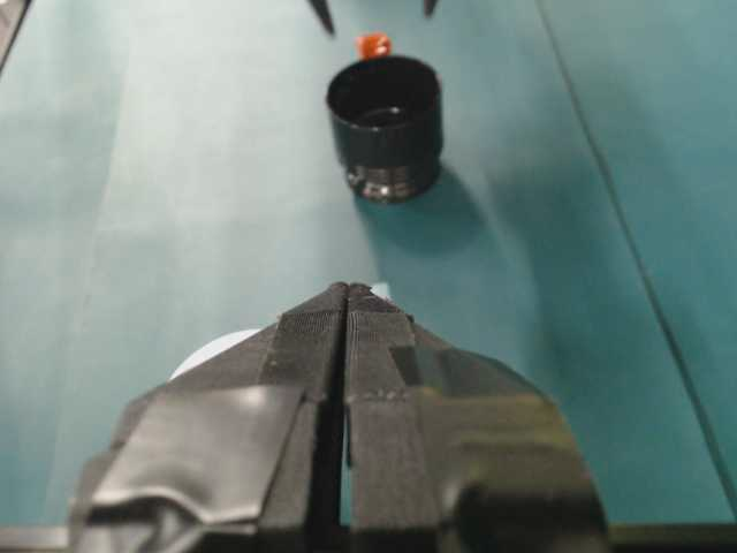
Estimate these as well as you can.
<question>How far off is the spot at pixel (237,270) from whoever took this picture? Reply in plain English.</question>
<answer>Looks like 45.1 centimeters.</answer>
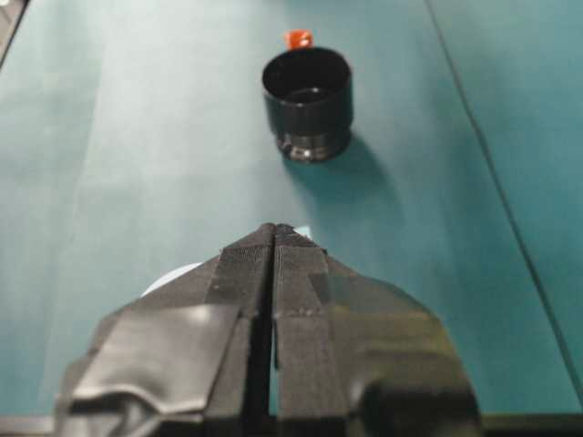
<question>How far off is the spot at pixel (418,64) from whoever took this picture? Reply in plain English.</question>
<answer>Looks like 53.4 centimeters.</answer>
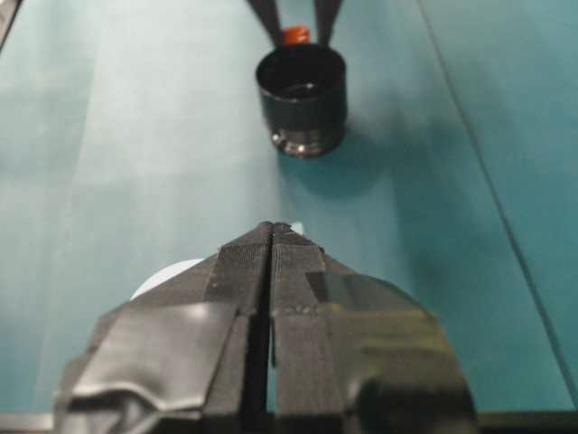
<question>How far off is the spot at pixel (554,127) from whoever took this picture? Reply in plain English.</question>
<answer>Looks like 46.5 centimeters.</answer>
